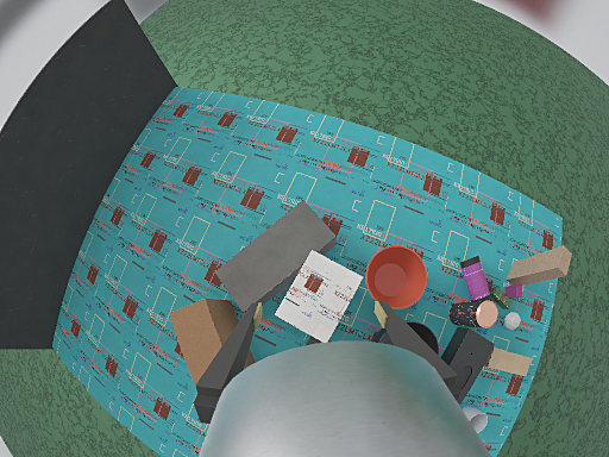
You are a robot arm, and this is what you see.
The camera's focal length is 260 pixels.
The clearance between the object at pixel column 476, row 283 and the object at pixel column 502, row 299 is 1.4 centimeters.
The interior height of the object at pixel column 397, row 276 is 6.1 centimeters.
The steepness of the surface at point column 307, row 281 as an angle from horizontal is 0°.
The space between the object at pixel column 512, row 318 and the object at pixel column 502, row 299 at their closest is 1.3 centimeters.
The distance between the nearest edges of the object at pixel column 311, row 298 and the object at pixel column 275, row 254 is 1.6 centimeters.
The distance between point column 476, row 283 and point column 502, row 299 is 9.9 centimeters.
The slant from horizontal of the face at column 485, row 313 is 1°.
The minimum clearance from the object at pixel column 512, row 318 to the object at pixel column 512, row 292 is 3.5 centimeters.
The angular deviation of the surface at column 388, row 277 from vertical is 90°.
